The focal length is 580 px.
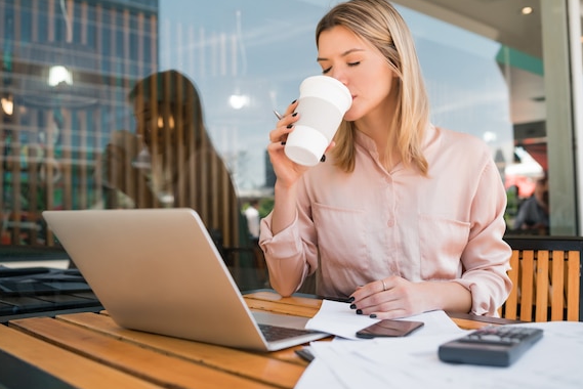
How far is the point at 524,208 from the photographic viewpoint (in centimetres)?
397

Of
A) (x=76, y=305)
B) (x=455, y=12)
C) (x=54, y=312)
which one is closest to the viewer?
(x=54, y=312)

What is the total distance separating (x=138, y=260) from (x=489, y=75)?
159 inches

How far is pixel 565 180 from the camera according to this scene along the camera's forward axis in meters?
3.47

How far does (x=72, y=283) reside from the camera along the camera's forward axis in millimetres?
1586

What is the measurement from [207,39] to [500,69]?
2.41 m

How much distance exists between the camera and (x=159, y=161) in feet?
8.25

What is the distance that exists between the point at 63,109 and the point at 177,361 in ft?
5.38

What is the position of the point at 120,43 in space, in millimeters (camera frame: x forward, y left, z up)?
(2295, 669, 591)

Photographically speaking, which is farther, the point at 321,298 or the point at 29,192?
the point at 29,192

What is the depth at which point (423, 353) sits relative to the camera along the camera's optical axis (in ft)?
1.99

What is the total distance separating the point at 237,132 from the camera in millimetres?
2946

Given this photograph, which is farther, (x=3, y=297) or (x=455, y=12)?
(x=455, y=12)

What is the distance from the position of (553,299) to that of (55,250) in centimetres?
138

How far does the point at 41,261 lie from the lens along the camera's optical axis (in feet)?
5.68

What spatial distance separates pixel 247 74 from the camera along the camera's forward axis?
299 centimetres

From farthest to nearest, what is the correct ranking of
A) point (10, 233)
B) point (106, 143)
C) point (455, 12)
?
1. point (455, 12)
2. point (106, 143)
3. point (10, 233)

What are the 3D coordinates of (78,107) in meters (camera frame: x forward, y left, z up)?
(2.10, 0.76, 0.31)

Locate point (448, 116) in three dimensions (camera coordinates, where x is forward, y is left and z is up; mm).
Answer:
(4138, -1114, 557)

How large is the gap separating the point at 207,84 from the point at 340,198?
1.60 m

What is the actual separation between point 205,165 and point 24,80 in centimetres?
100

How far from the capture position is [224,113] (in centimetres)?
287
